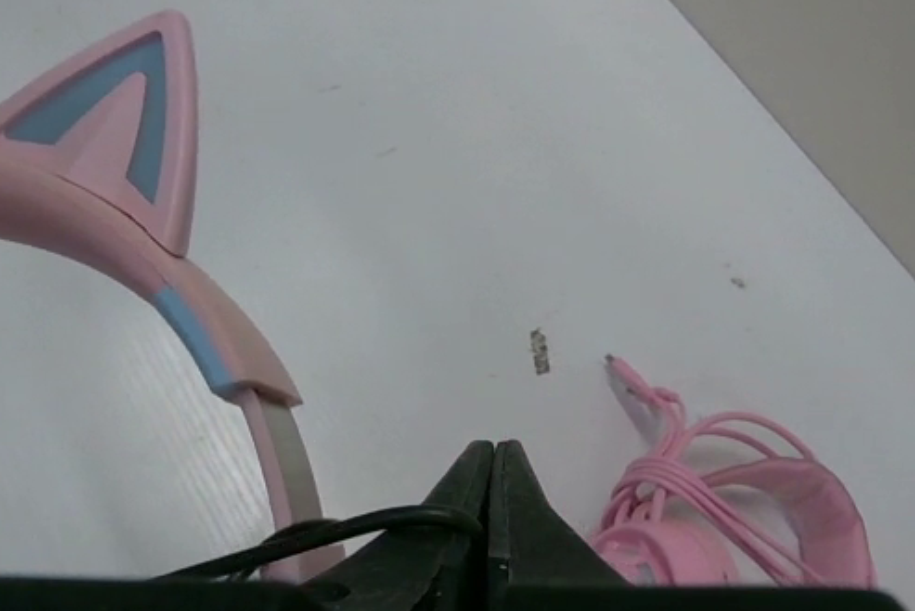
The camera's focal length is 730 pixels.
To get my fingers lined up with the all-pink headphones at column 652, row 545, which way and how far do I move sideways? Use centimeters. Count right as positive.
6.6
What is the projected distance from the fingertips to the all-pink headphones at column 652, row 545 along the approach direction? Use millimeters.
73
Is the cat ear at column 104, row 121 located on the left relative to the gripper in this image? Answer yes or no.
Yes.
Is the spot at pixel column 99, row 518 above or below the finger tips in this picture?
Below.
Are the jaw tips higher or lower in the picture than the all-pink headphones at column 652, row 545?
Higher.
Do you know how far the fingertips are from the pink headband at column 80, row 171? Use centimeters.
9.8
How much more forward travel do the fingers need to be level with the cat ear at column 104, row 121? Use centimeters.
4.6
